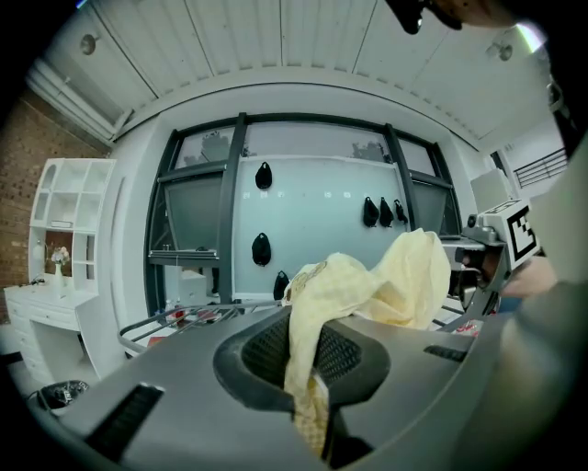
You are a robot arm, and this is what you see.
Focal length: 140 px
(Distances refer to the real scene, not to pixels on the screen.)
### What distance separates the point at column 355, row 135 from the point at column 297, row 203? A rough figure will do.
Roughly 1083 millimetres.

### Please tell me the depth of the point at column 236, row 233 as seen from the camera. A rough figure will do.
Roughly 1108 millimetres.

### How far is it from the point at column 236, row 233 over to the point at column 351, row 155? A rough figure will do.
Roughly 1336 millimetres.

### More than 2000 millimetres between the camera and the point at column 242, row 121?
No.

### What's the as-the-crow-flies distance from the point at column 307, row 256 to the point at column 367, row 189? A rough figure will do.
Roughly 832 millimetres.

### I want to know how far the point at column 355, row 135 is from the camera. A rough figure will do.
Roughly 1286 millimetres.

